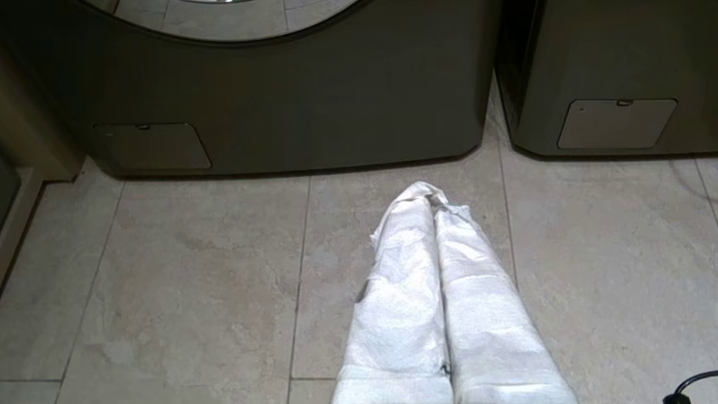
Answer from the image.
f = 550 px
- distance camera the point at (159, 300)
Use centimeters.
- I'd say 89.1 centimeters.
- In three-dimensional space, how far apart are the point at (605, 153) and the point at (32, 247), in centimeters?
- ~100.5 centimeters
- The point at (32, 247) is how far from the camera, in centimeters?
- Roughly 97.5 centimeters from the viewpoint.
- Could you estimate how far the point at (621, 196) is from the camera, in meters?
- 0.914 meters, roughly.
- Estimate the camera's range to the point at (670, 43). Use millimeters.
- 744 millimeters, roughly.
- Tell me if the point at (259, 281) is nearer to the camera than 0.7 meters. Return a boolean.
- False
